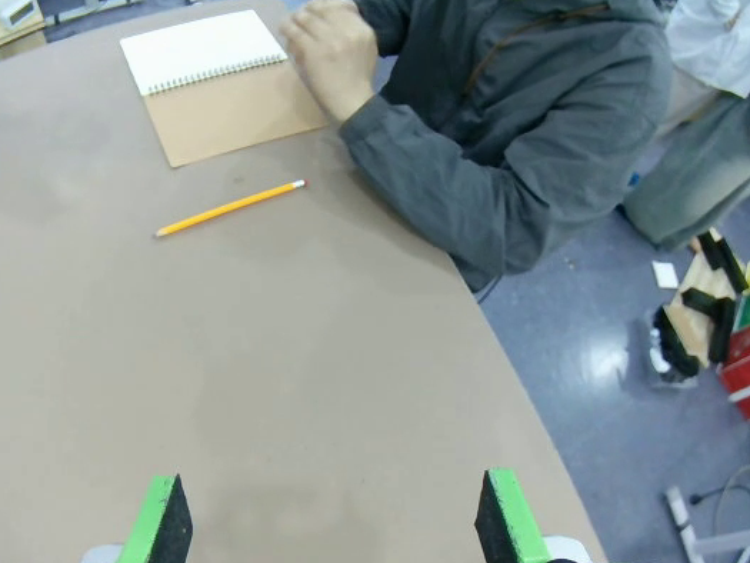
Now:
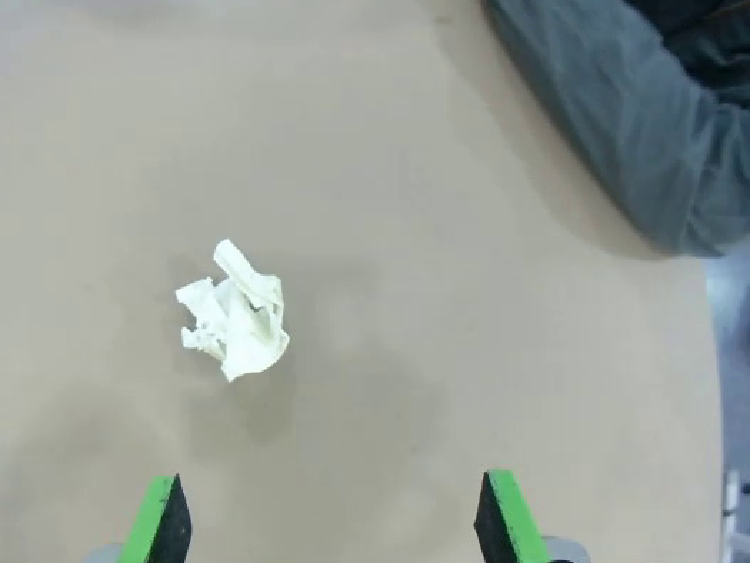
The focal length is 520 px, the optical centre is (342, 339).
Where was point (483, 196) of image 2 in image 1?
[283, 288]
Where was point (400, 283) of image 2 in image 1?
[237, 355]
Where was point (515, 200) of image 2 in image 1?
[306, 286]
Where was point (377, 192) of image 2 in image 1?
[213, 302]
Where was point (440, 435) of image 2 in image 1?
[288, 447]
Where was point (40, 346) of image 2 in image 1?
[11, 437]
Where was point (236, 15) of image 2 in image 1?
[109, 208]
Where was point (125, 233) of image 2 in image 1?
[58, 356]
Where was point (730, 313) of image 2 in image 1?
[618, 354]
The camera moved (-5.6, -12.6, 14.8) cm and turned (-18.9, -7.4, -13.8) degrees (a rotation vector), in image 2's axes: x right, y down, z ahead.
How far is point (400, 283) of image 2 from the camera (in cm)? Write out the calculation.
In image 1: (237, 355)
Lens distortion: small
Without the rotation = (237, 355) rotated by (18.9, 7.4, 13.8) degrees = (322, 163)
Disparity in y = 163 − 283 = -120 px
Pixels from centre = 163 − 339 = -176 px
Depth = (focal length × move down − pixels from centre × move ahead) / disparity = (520 × (-12.6) − (-176) × 14.8) / (-120) = (-6552 − (-2604.8)) / (-120) = -3947.2 / (-120) = 32.9 cm
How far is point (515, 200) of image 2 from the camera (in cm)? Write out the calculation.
In image 1: (306, 286)
Lens distortion: too large to triangulate
Depth by eye ≈ 33.7 cm
